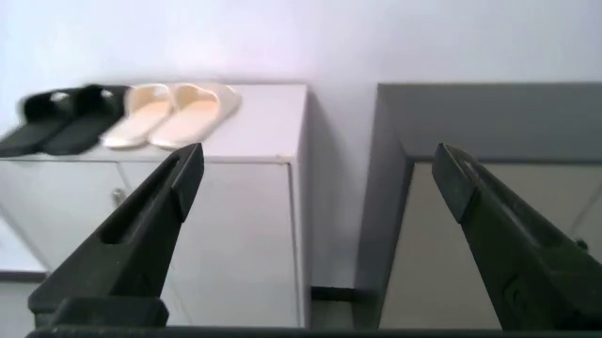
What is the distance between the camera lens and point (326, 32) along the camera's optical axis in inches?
24.50

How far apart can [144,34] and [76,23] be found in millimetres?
137

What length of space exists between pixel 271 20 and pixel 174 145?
0.34 metres

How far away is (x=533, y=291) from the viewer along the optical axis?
72 mm

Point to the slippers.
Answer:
(166, 111)

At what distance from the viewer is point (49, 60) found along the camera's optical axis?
26.39 inches

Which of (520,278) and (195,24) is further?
(195,24)

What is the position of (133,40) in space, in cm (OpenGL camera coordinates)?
(-34.8, 27.0, -64.1)

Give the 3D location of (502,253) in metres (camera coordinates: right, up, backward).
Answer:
(0.057, -0.023, -0.085)

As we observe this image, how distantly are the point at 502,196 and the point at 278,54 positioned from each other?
0.62 metres

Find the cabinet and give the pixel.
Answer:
(254, 216)

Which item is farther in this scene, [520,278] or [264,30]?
[264,30]

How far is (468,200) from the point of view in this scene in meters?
0.10

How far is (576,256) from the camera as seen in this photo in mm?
73

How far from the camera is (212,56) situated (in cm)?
65.6

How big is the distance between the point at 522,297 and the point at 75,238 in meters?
0.68

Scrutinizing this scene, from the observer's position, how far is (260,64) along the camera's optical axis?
66.2 cm

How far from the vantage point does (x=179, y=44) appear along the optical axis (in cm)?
64.3

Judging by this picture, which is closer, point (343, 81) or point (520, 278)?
point (520, 278)
